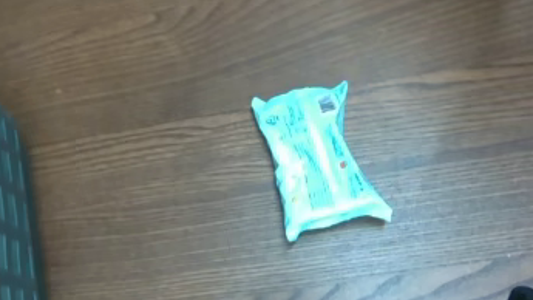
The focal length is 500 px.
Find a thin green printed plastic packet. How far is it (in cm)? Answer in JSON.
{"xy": [328, 195], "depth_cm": 39.1}
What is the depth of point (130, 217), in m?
0.439
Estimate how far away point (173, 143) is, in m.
0.456
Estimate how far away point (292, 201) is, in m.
0.398
